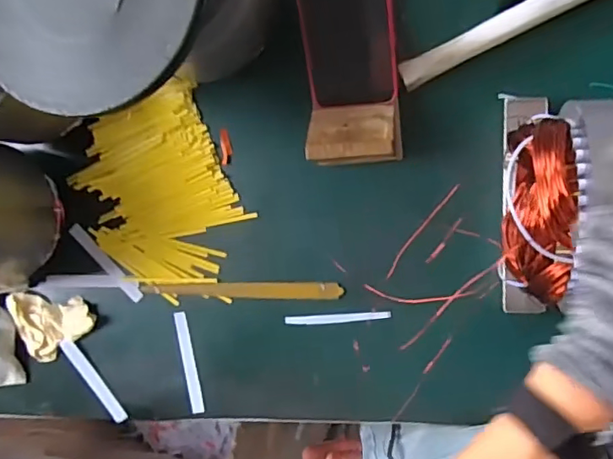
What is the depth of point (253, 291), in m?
0.575
